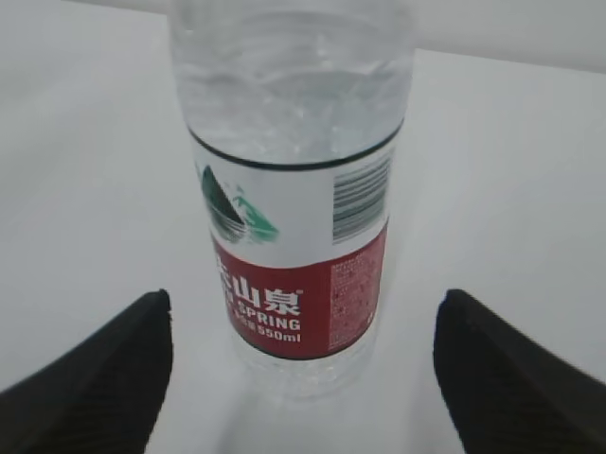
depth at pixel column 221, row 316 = 23 cm.
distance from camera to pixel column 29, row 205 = 30 cm.
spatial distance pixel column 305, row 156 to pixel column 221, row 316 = 14 cm.
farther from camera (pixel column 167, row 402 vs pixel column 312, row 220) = Pixel column 167, row 402.
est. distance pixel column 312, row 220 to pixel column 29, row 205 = 25 cm.
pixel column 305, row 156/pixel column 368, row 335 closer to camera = Pixel column 305, row 156.
